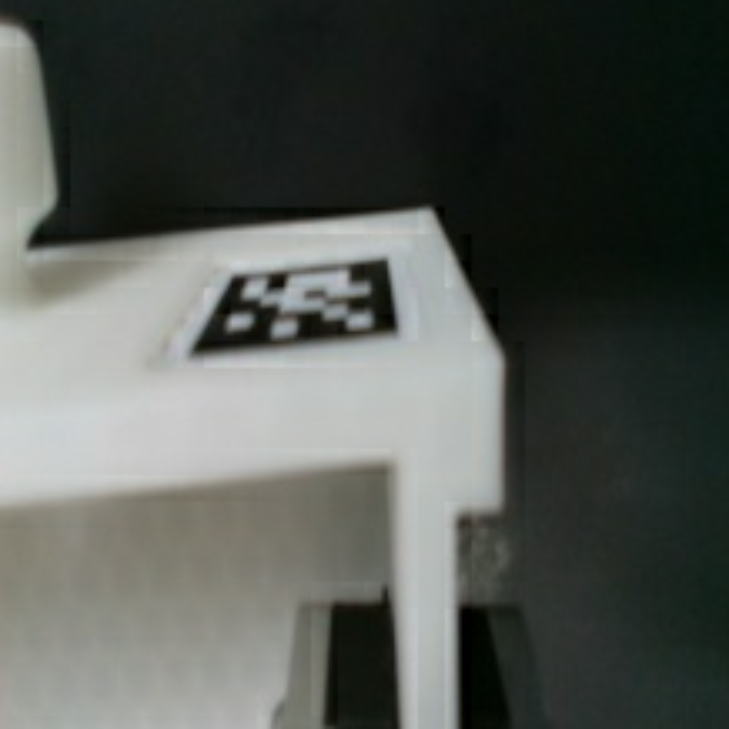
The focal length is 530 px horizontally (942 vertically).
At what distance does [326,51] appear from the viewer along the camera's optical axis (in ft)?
0.27

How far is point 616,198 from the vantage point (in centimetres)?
8.5

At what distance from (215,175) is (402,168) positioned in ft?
0.10

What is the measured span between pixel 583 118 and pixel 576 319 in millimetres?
19

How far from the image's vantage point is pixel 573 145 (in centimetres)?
8.3

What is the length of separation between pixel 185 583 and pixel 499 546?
0.183 feet

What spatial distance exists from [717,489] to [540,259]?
43 mm

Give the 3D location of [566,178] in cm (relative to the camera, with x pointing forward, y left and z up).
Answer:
(8.4, -3.2, 1.7)

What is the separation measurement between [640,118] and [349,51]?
1.80 inches

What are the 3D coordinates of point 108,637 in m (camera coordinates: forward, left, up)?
(0.089, 0.043, -0.026)

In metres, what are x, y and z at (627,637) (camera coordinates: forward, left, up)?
(0.103, -0.051, -0.030)

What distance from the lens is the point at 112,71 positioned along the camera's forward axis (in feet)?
0.27

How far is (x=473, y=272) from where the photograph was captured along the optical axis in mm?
88

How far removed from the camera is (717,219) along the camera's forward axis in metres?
0.09

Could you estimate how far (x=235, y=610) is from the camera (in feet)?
0.29

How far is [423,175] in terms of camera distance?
8.4 cm

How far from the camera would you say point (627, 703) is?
0.11m
